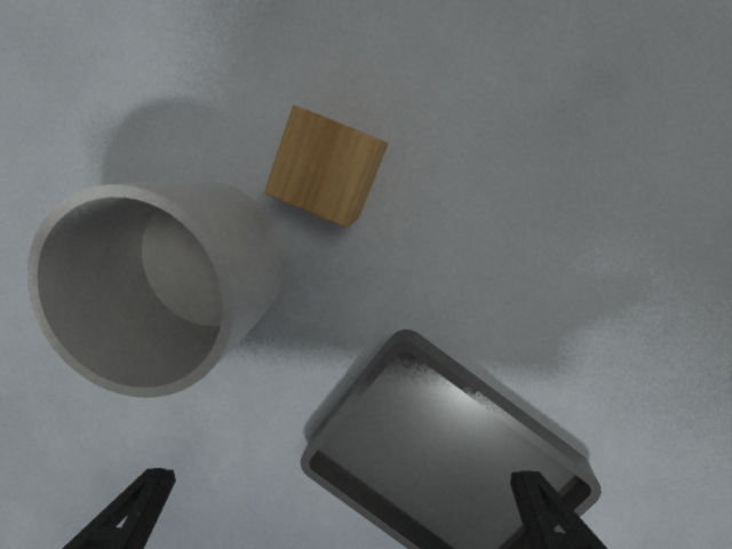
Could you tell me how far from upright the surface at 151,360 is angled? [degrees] 1°.
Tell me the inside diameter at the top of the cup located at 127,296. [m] 0.05 meters.
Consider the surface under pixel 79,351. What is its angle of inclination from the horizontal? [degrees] 90°.
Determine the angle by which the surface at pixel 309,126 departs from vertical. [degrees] 90°.
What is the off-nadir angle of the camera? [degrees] 16°.
